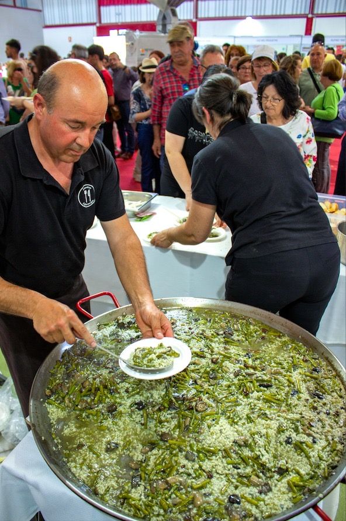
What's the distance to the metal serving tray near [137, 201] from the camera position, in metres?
2.876m
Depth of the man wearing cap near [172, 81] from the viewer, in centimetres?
352.0cm
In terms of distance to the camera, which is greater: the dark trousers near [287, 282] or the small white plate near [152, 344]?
the dark trousers
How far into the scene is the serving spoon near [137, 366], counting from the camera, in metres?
1.466m
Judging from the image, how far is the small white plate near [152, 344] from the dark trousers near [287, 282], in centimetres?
54.2cm
